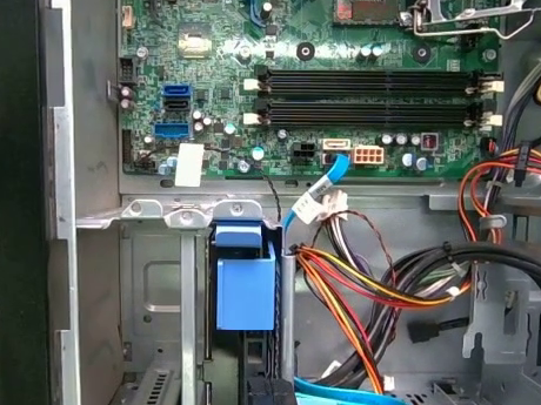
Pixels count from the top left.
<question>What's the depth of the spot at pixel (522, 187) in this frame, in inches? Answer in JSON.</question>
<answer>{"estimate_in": 11.5}</answer>
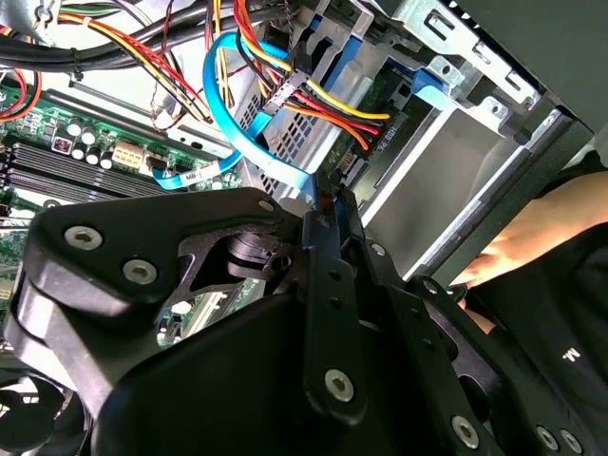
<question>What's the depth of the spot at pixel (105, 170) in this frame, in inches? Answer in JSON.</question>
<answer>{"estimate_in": 10.7}</answer>
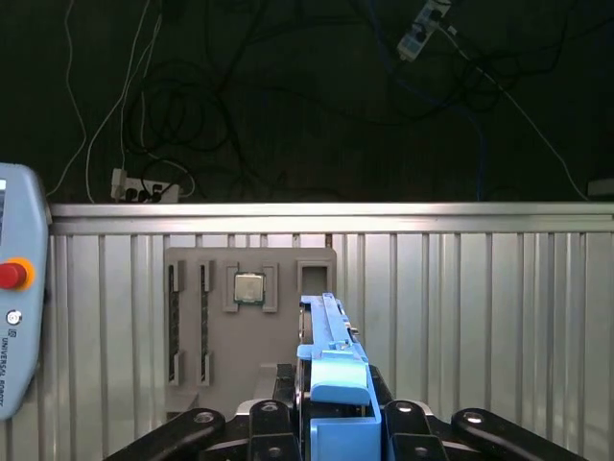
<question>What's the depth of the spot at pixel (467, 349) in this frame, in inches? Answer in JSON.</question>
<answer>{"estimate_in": 18.6}</answer>
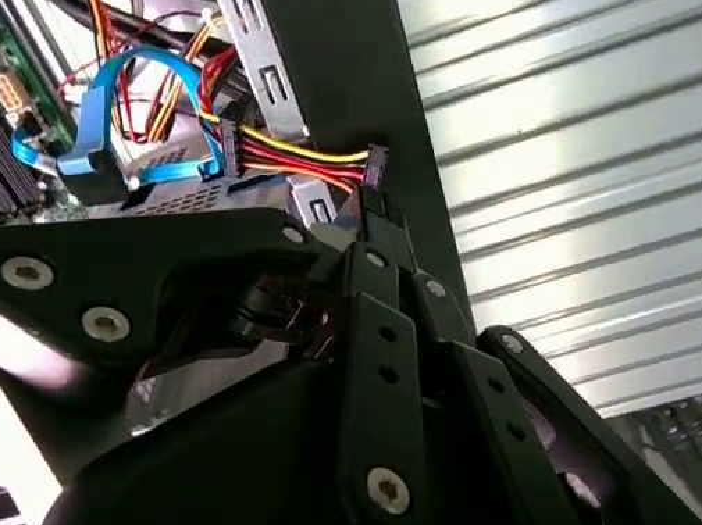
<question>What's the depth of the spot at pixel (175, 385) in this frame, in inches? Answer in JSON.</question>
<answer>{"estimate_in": 11.3}</answer>
